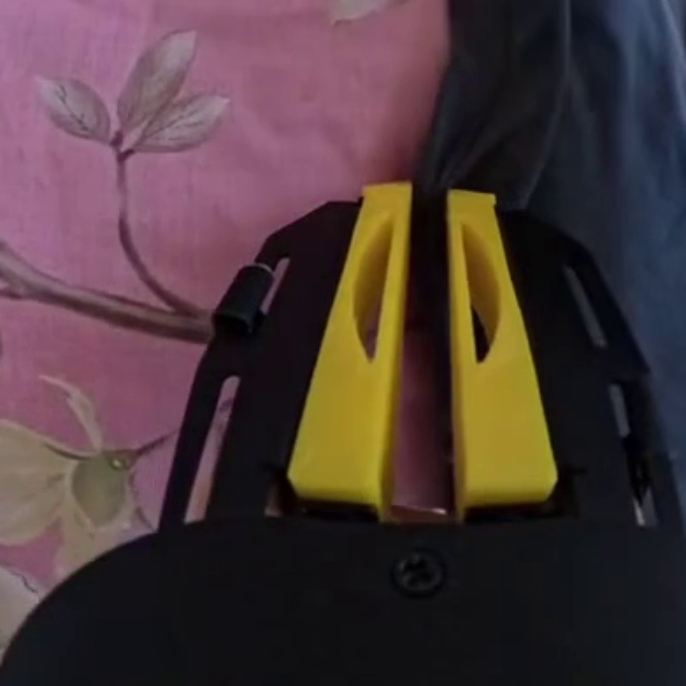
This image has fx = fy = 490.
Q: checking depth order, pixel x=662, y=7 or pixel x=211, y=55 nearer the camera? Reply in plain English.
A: Between pixel x=211, y=55 and pixel x=662, y=7, the nearer to the camera turns out to be pixel x=211, y=55.
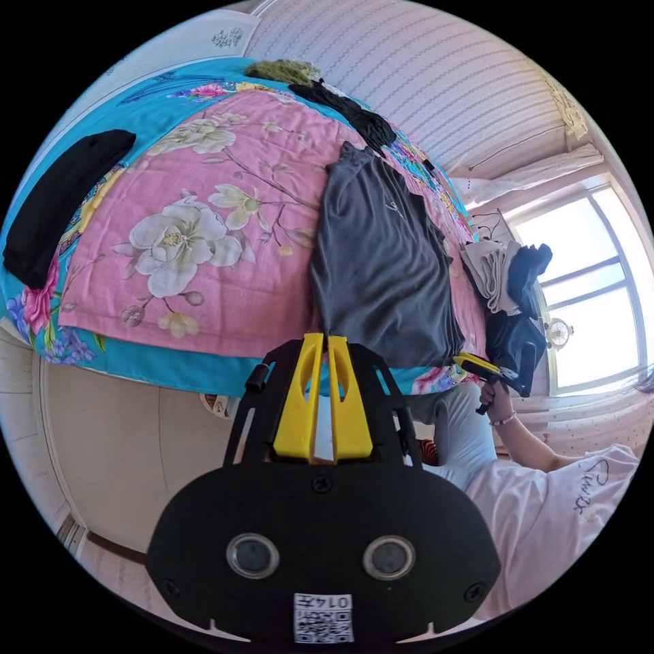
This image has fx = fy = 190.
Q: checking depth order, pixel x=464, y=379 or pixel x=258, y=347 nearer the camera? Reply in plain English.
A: Between pixel x=258, y=347 and pixel x=464, y=379, the nearer to the camera turns out to be pixel x=258, y=347.
